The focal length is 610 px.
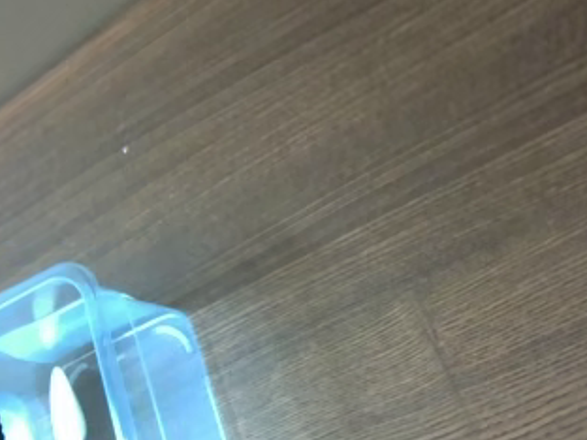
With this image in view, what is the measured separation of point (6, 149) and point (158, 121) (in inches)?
5.52

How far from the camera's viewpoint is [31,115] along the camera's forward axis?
0.467 meters

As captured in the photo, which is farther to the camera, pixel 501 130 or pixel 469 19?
pixel 469 19

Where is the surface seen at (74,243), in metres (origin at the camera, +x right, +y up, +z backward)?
(-0.150, -0.016, -0.420)

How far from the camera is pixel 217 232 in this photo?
376mm

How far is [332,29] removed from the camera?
0.376 metres

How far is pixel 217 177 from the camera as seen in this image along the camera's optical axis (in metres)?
0.385

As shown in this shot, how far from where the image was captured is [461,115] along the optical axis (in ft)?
1.083

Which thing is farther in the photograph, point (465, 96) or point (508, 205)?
point (465, 96)

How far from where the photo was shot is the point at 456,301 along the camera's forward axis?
0.308 m

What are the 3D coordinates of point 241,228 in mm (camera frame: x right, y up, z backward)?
(-31, -5, -370)

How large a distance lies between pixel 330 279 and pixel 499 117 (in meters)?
0.126

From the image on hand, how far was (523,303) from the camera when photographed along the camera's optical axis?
29.5cm

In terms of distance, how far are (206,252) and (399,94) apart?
0.149 m

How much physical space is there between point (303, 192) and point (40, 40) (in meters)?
0.243

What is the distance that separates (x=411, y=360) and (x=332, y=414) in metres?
0.051

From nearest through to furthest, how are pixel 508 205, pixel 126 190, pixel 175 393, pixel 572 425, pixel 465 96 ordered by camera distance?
pixel 572 425, pixel 508 205, pixel 465 96, pixel 175 393, pixel 126 190

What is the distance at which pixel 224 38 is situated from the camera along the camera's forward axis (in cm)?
40.8

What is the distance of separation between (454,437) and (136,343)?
19.6 centimetres

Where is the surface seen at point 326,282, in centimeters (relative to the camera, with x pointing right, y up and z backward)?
(1.8, -3.5, -33.9)

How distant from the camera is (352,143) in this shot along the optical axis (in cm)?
35.3

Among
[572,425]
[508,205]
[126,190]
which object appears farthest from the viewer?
[126,190]
